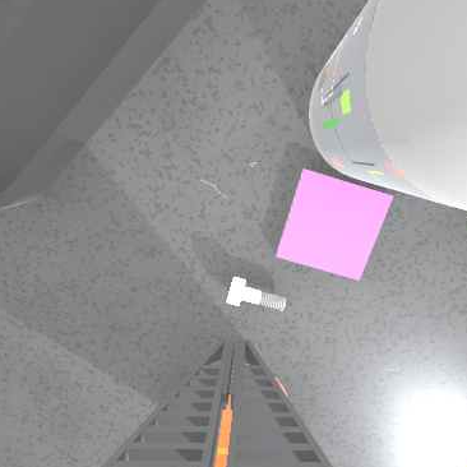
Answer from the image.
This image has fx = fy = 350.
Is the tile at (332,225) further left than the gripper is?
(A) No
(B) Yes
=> A
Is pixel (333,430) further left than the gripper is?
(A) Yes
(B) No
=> B
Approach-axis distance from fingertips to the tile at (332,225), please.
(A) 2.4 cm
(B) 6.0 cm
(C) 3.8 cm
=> B
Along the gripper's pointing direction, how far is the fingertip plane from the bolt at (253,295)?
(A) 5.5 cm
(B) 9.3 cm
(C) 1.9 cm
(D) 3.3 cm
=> A
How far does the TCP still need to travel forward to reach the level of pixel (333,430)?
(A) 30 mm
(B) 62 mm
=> B
